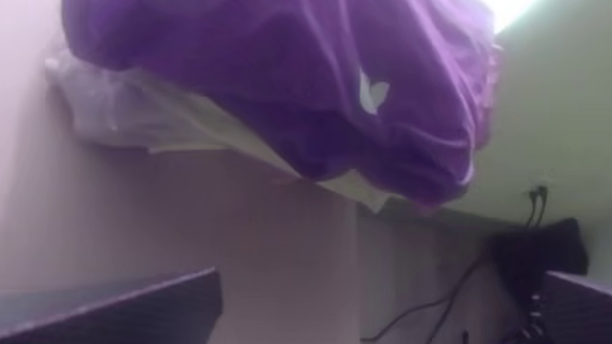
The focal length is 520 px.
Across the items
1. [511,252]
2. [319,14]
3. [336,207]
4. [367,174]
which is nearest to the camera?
[319,14]

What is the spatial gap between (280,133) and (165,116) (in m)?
0.098

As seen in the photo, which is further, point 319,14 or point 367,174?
point 367,174

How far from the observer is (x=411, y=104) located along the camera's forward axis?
33.7 centimetres

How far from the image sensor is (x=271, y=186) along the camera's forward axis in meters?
0.481

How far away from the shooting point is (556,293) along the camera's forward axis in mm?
93

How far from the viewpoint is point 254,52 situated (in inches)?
12.37

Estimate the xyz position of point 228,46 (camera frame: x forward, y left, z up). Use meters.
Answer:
(0.314, 0.049, 0.077)

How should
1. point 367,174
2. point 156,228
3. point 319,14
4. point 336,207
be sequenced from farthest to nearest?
point 336,207
point 156,228
point 367,174
point 319,14

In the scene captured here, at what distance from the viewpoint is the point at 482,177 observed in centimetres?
135.2

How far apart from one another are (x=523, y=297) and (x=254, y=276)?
1.474 meters

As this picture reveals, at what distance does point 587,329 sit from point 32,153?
16.88 inches

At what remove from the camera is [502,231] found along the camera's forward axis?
1713 millimetres

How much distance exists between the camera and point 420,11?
13.21 inches

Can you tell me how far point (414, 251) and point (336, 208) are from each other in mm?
1160

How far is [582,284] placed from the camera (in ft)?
0.269

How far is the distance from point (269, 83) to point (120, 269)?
0.196 meters

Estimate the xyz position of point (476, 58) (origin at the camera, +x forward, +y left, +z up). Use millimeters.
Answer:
(366, -126, 85)

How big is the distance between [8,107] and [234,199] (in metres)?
0.224

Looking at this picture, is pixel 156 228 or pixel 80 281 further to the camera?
pixel 156 228

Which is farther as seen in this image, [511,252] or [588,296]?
[511,252]

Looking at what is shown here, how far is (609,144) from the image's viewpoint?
1147 mm

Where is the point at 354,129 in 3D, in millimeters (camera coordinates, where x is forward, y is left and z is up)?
(343, -32, 29)
